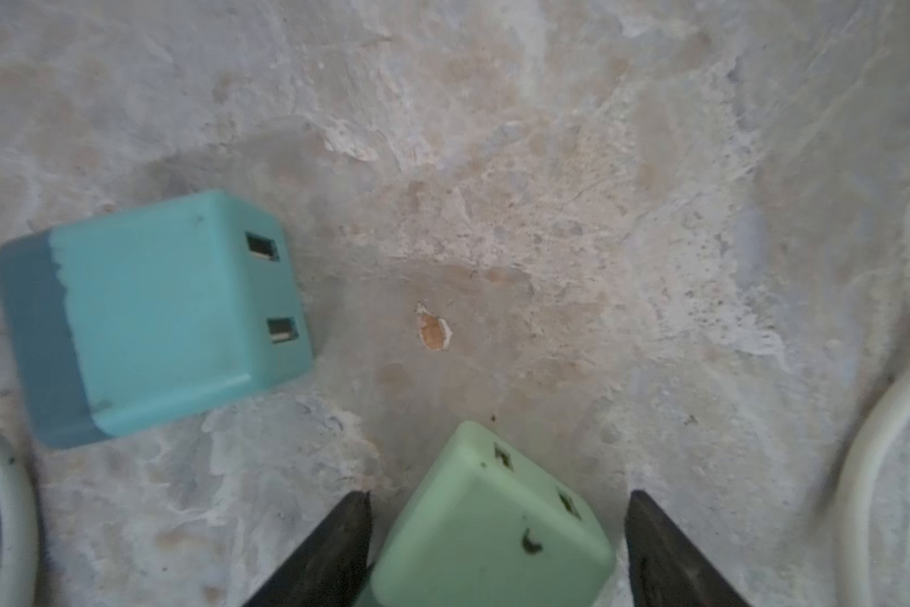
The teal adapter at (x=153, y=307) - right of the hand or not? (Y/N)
N
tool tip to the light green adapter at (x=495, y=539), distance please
1 inch
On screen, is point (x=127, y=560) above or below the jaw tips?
below
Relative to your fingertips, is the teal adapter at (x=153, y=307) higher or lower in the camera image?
higher
